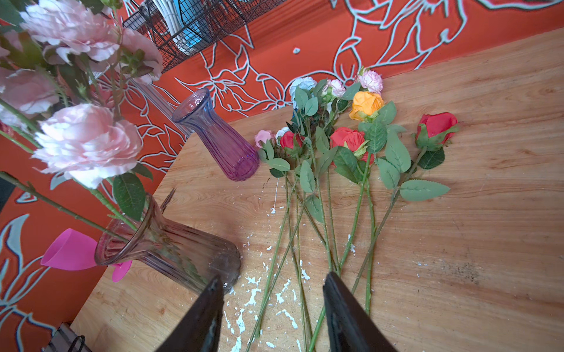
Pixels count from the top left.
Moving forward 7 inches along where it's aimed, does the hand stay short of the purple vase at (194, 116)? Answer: yes
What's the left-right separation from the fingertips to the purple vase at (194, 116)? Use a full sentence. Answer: The lateral move that lines the hand up with the purple vase at (194, 116) is 0.159 metres to the left.
